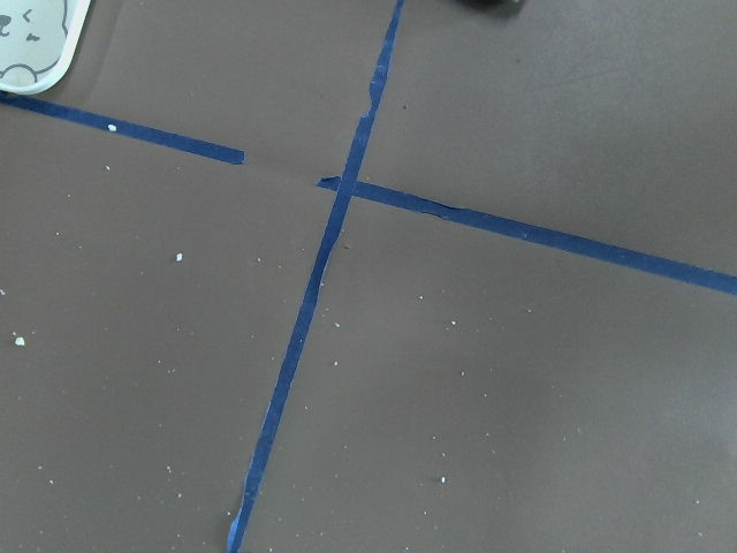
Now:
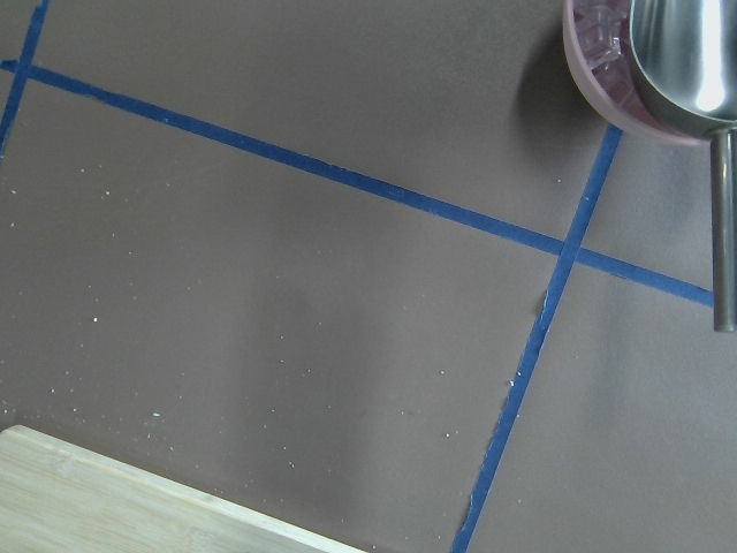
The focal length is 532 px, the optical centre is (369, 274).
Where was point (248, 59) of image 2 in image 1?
[623, 162]
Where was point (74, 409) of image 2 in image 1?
out of view
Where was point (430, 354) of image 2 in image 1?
out of view
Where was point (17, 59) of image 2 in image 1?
[340, 175]
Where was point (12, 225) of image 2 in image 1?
[333, 364]
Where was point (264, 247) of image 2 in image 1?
[662, 386]
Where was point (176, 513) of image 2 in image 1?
out of view
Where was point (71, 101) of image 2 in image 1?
[406, 220]
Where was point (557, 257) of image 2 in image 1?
out of view
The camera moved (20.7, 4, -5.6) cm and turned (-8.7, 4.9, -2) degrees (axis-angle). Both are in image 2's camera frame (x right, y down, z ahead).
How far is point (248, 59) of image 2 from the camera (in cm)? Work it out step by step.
Same point in image 1: (623, 162)
Lens distortion: small
Corrected for the turn = (623, 162) rotated by (8.7, -4.9, 2) degrees = (584, 89)
Shift in x = 584 − 248 = 336 px
Pixels from centre = 584 − 369 = 215 px
Depth = (focal length × move right − pixels from centre × move ahead) ÷ shift = (532 × 20.7 − 215 × (-5.6)) ÷ 336 = (11012.4 − (-1204)) ÷ 336 = 12216.4 ÷ 336 = 36.4 cm
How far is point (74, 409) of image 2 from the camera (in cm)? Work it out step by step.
Same point in image 1: out of view, so can't triangulate
Estimated depth ≈ 38.4 cm
